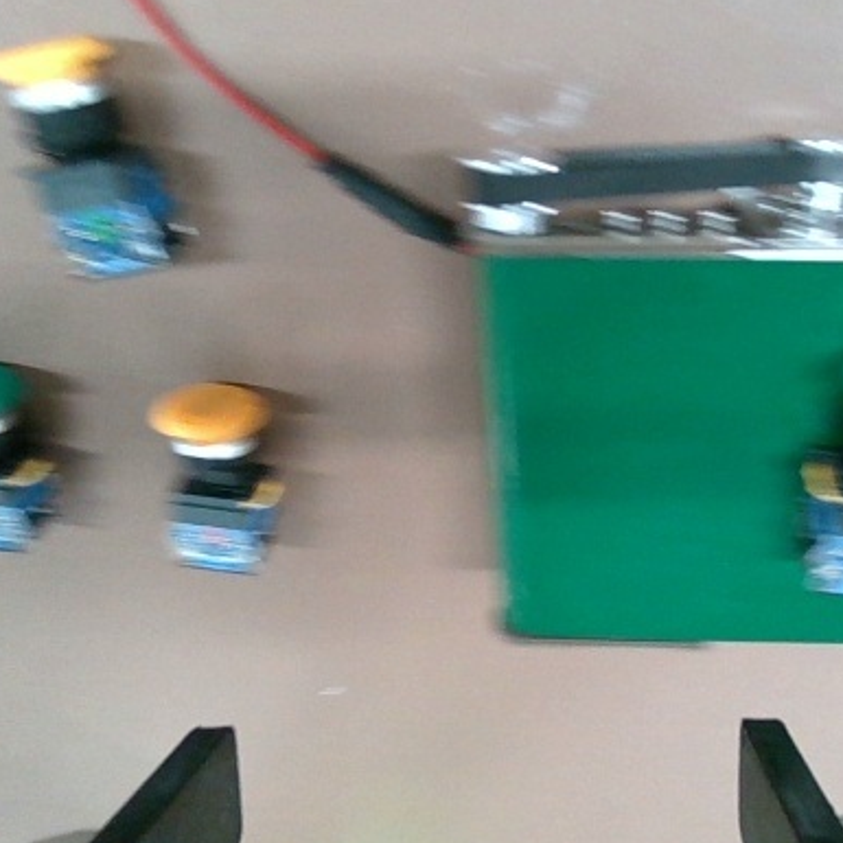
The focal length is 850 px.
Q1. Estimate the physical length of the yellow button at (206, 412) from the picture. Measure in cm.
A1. 4.6 centimeters.

